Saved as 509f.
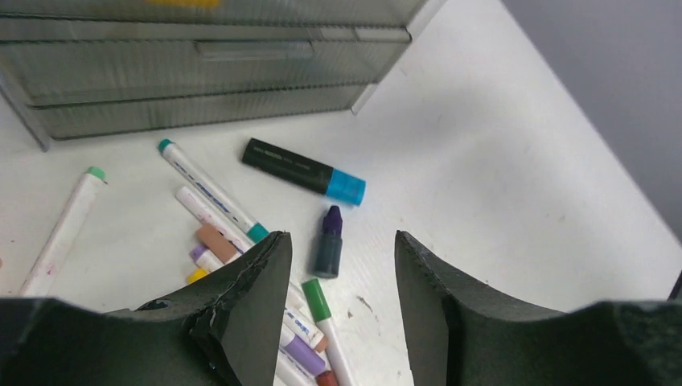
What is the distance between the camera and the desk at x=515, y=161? 0.421 m.
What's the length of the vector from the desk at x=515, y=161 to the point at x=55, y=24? 0.430 m.
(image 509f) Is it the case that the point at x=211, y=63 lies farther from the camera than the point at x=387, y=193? No.
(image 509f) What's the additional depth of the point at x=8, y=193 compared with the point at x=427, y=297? 0.123 m.
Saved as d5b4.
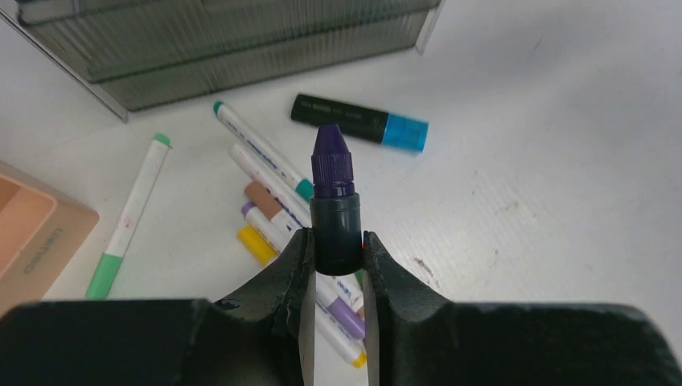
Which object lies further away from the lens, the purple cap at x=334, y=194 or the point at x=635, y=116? The point at x=635, y=116.
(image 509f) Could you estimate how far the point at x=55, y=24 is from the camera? 0.158 m.
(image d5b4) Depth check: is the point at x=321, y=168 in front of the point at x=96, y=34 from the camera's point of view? Yes.
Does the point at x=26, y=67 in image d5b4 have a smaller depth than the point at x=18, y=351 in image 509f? No.
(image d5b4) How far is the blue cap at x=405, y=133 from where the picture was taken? 0.260 m.
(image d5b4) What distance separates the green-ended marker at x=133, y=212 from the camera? 0.242 m.
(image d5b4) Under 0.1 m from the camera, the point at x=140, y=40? No.
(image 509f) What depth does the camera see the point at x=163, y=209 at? 0.246 m.
